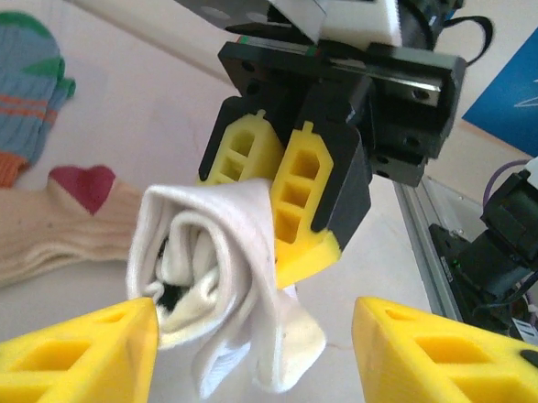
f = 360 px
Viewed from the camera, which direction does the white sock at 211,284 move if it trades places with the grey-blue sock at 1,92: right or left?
left
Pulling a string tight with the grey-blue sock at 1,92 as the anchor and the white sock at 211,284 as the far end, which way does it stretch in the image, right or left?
right
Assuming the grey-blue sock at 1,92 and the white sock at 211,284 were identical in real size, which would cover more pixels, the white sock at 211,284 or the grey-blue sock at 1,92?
the white sock
